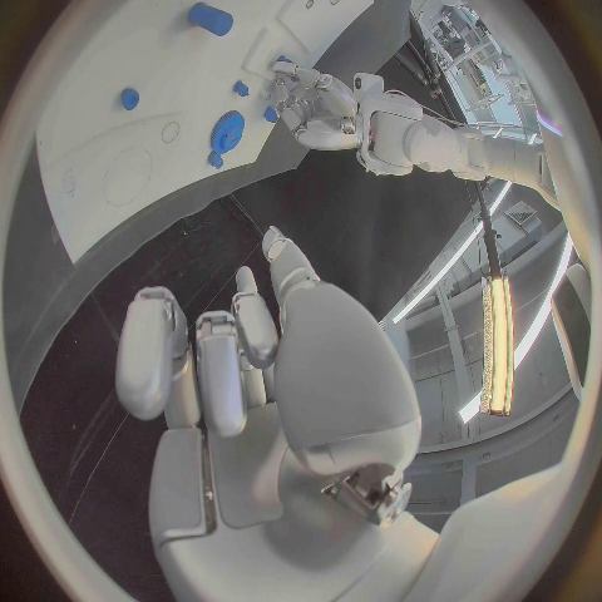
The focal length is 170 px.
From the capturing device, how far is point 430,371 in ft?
7.333

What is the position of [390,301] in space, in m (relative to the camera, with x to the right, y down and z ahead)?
(0.781, 0.006, 1.270)

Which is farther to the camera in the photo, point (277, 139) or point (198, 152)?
point (277, 139)

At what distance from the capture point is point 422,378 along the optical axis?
232.0 centimetres

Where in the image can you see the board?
(113, 124)

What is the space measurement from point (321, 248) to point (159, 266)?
939 millimetres

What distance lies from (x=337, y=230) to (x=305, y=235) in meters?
0.209

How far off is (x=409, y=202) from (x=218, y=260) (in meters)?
1.179

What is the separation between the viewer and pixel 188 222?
2.410 feet

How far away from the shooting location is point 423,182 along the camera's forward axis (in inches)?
30.79

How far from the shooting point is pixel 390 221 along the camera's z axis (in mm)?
946

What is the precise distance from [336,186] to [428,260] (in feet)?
2.765

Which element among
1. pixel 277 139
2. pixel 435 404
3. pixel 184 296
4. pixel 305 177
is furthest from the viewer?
pixel 435 404

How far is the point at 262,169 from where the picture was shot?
453 mm

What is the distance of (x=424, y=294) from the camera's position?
77.90 inches

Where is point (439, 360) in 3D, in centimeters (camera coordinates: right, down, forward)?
(241.7, 80.8, 217.0)

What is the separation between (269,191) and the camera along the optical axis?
0.913 metres

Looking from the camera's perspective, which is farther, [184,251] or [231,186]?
[184,251]
